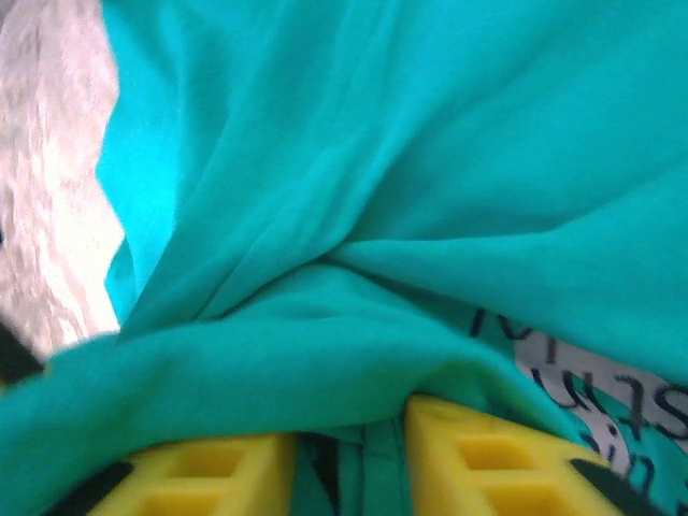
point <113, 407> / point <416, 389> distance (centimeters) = 5.4
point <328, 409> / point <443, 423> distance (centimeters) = 2.2
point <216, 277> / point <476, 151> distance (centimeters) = 7.8
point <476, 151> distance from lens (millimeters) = 118
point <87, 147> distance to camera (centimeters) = 31.1
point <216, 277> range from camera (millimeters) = 100
